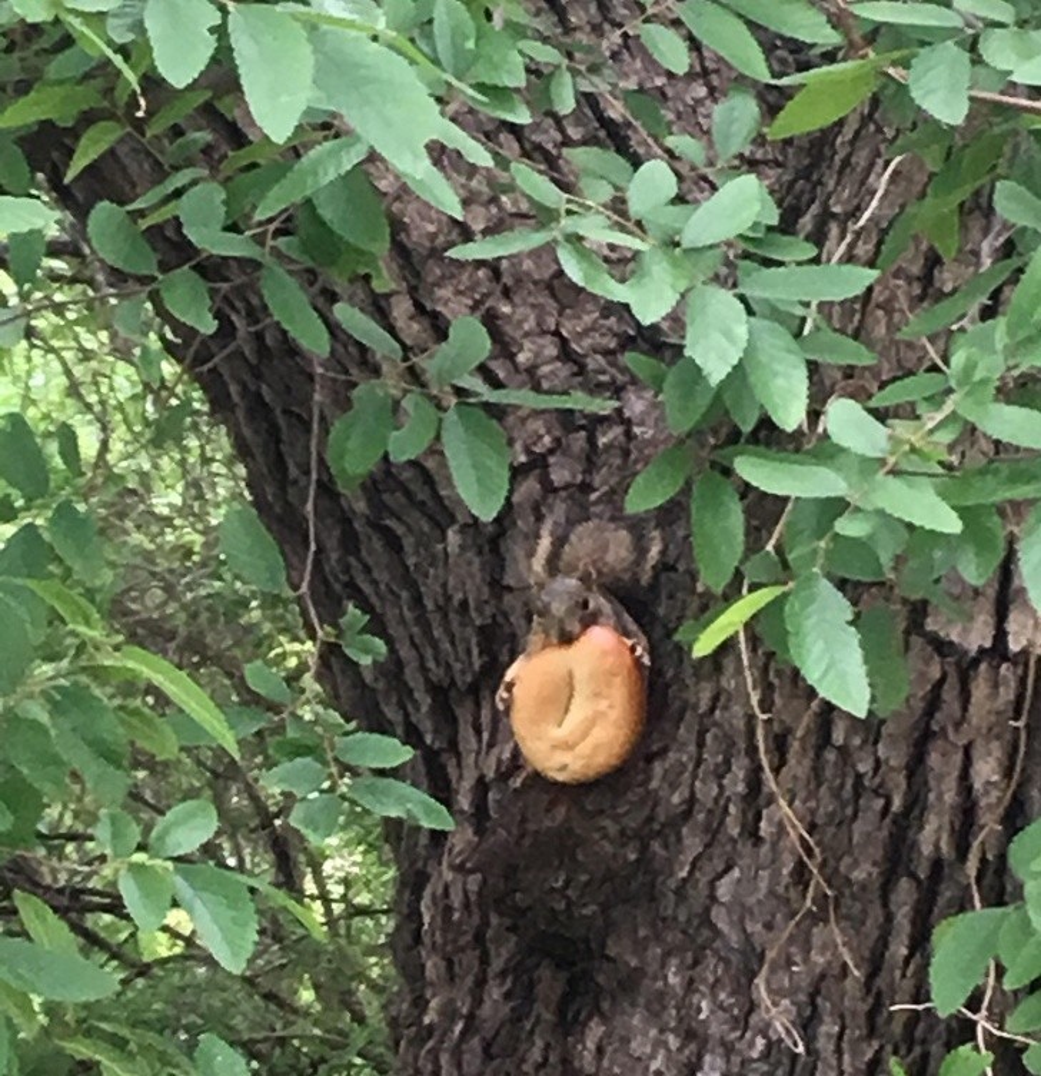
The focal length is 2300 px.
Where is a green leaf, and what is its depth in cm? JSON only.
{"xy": [827, 644], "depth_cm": 115.7}
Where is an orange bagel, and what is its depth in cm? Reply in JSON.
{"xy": [578, 707], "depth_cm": 150.7}
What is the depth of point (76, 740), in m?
1.19
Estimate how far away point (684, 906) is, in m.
1.56
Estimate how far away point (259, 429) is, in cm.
166.7
